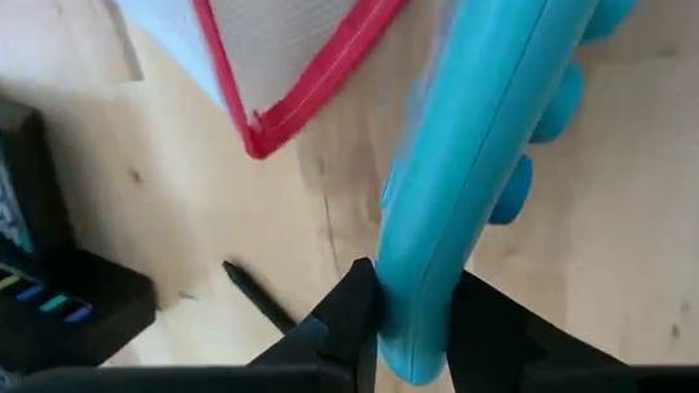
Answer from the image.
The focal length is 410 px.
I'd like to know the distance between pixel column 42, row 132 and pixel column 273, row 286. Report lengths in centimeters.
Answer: 19.1 centimeters
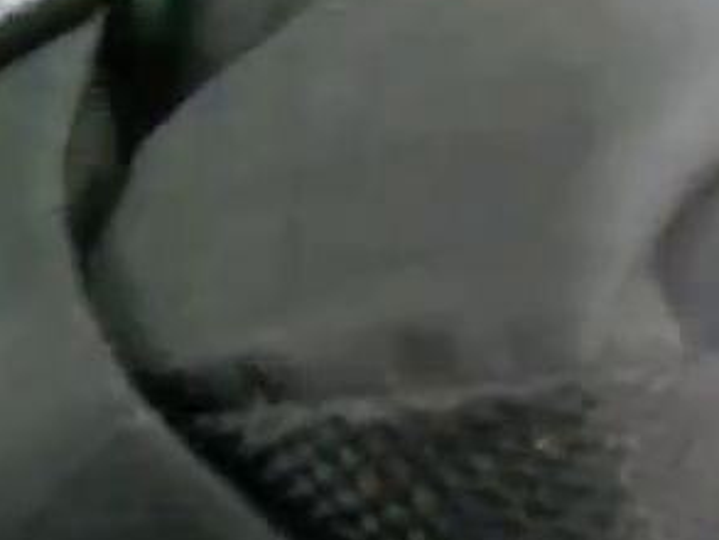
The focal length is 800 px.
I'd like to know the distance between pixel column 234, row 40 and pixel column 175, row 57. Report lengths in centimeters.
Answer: 0.6 centimeters
